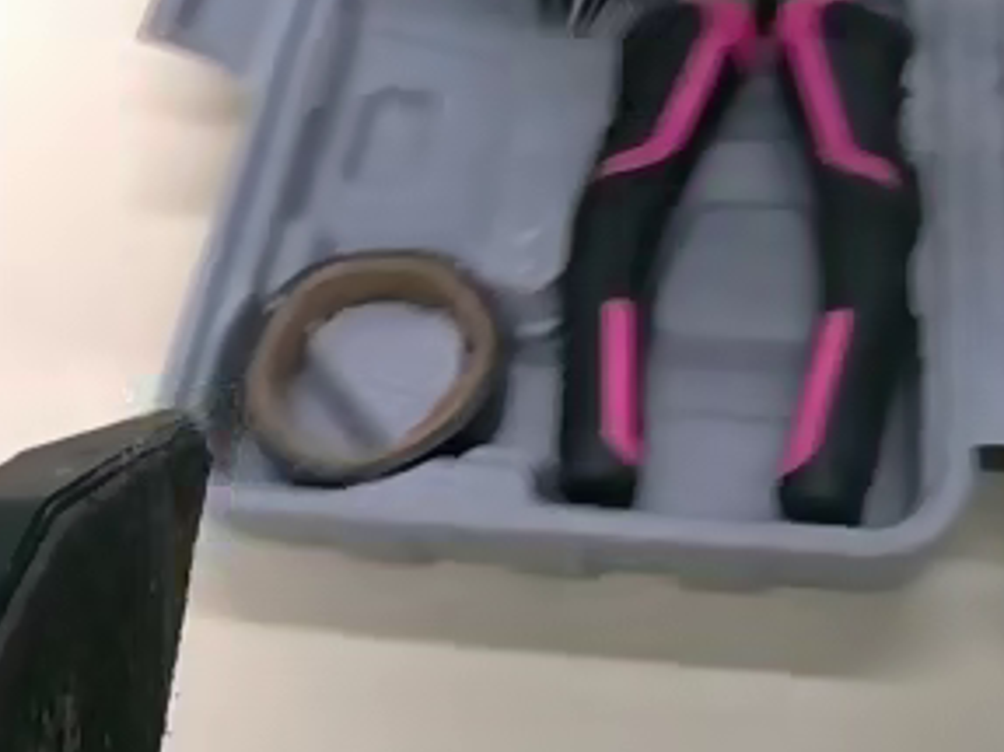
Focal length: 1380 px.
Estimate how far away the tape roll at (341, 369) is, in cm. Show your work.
Physical size ≈ 4.2 cm
Edge pixels: (239, 369), (505, 369)
Size in pixels = 505 - 239 = 266 px
Depth = focal length × physical size / size in pixels = 1380 × 4.2 / 266 = 21.8 cm
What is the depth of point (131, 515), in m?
0.083
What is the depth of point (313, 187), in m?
0.241
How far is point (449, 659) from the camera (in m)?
0.202
